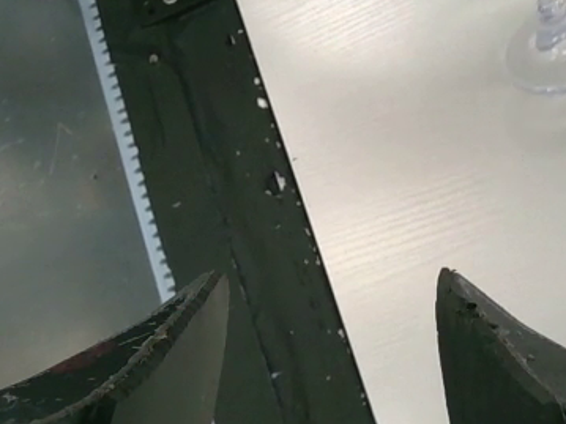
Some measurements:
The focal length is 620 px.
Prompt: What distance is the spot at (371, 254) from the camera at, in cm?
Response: Looks like 44 cm.

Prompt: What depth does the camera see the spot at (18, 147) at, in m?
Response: Roughly 0.54 m from the viewpoint.

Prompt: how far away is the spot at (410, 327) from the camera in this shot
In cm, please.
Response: Close to 43 cm.

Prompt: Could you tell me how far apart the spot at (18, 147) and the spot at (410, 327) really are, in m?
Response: About 0.36 m.

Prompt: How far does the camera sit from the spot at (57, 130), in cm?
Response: 53 cm from the camera.

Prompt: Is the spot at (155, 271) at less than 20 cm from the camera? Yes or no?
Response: No.

